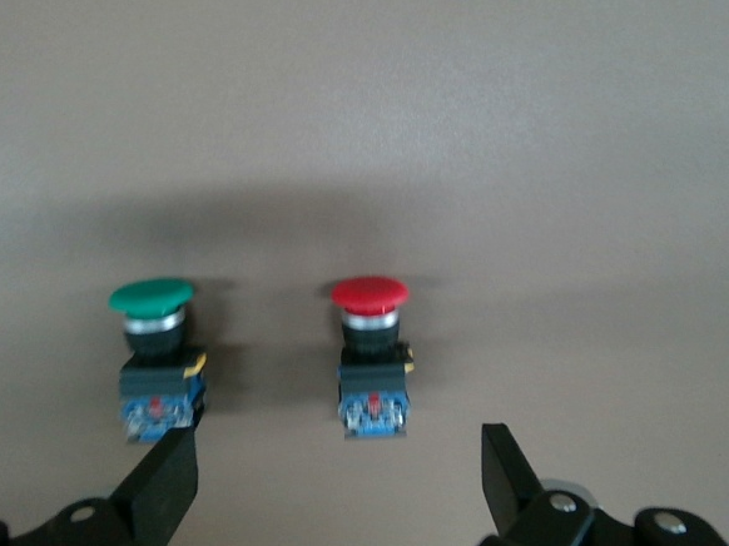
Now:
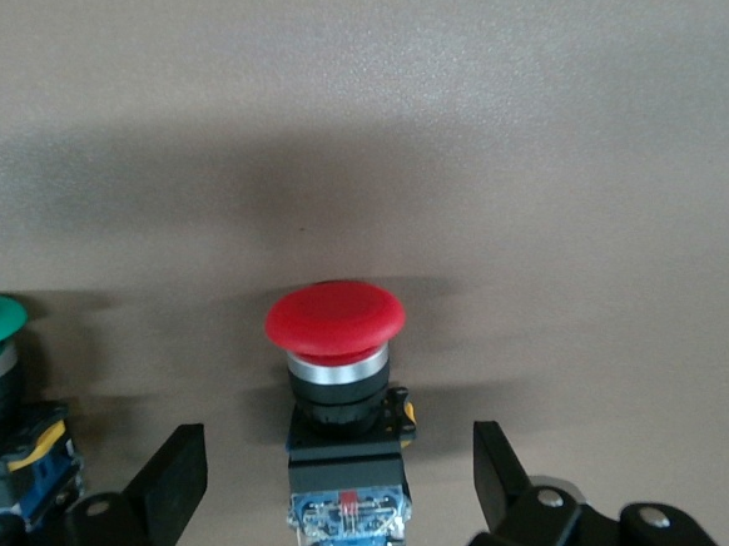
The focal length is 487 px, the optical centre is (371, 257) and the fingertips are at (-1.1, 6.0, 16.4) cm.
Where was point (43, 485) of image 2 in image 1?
[194, 391]
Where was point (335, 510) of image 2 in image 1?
[366, 407]
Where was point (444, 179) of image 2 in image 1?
[433, 219]
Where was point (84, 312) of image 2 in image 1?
[219, 291]
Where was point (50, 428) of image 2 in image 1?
[199, 358]
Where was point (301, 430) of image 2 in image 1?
[347, 356]
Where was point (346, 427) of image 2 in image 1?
[374, 356]
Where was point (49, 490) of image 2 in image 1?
[196, 395]
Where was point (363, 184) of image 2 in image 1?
[386, 220]
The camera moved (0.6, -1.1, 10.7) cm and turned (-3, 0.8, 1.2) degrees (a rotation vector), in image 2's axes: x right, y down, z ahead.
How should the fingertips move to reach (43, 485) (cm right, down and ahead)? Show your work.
Same point in image 1: (194, 391)
Lens distortion: small
Without the rotation = (194, 391) rotated by (3, -0.8, -1.2) degrees = (191, 368)
Shift in x = 191 - 43 = 148 px
Pixels from centre = 191 - 371 = -180 px
Depth = (focal length * move right - pixels from centre * move ahead) / shift = (487 * 0.6 - (-180) * 10.7) / 148 = (292.2 - (-1926)) / 148 = 2218.2 / 148 = 15.0 cm
Right of the camera = (x - centre x) * depth / focal length = (43 - 371) * 15.0 / 487 = -10.1 cm
Down from the camera = (y - centre y) * depth / focal length = (485 - 257) * 15.0 / 487 = 7.0 cm
From the fingertips = (right, down, depth) - fingertips = (-10.1, 7.0, 15.0) - (-1.1, 6.0, 16.4) = (-9.0, 1.0, -1.4) cm
Between the fingers? no
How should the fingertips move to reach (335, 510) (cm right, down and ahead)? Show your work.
Same point in image 1: (366, 407)
Lens distortion: small
Without the rotation = (366, 407) rotated by (3, -0.8, -1.2) degrees = (362, 380)
Shift in y = 380 - 510 = -130 px
Pixels from centre = 380 - 257 = 123 px
Depth = (focal length * move down - pixels from centre * move ahead) / shift = (487 * (-1.1) - 123 * 10.7) / (-130) = (-535.7 - 1316.1) / (-130) = -1851.8 / (-130) = 14.2 cm
Right of the camera = (x - centre x) * depth / focal length = (335 - 371) * 14.2 / 487 = -1.0 cm
Down from the camera = (y - centre y) * depth / focal length = (510 - 257) * 14.2 / 487 = 7.4 cm
From the fingertips = (right, down, depth) - fingertips = (-1.0, 7.4, 14.2) - (-1.1, 6.0, 16.4) = (0.1, 1.4, -2.2) cm
Between the fingers? maybe
